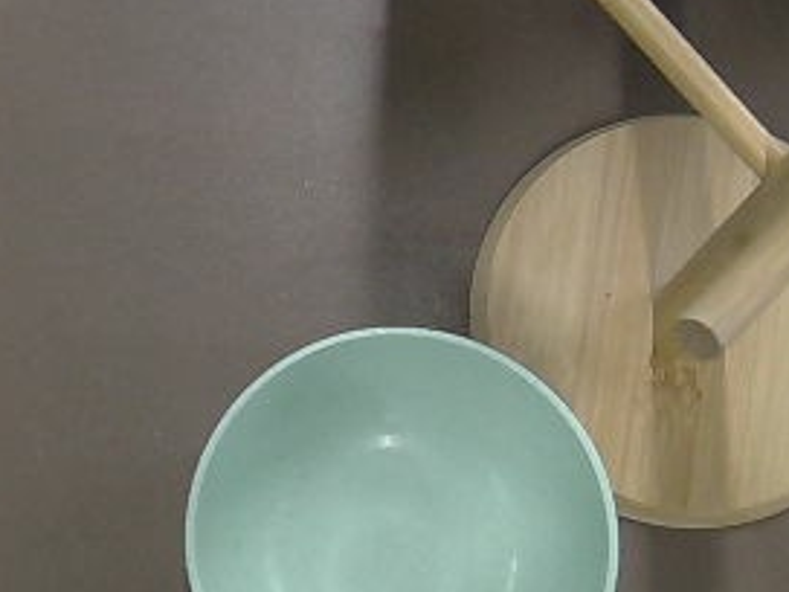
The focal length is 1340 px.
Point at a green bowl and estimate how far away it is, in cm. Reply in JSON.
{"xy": [404, 538], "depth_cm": 46.5}
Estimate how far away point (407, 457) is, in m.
0.466
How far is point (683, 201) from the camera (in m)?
0.488
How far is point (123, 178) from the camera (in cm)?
51.1
